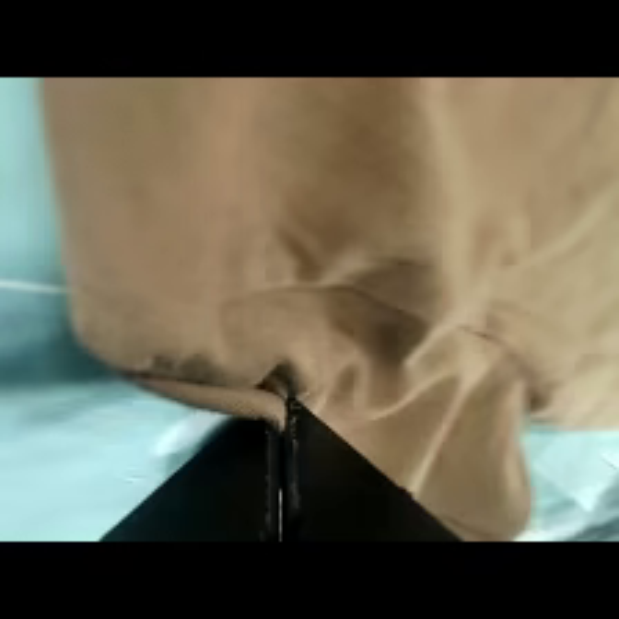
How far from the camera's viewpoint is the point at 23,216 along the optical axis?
0.116 m

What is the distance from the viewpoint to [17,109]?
0.106 meters

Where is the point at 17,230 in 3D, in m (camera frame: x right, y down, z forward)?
(-0.048, -0.016, 0.117)

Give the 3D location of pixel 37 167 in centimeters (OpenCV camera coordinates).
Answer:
(-4.3, -2.6, 11.2)

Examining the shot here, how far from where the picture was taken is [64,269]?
0.126m

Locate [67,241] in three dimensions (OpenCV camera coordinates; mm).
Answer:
(-41, -15, 123)

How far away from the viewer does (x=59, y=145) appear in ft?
0.366

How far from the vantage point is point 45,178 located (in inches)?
4.49

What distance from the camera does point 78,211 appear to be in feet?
0.393

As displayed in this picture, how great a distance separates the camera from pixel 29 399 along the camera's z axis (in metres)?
0.140

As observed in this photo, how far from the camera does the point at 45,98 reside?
0.107 m

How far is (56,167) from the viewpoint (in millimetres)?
114
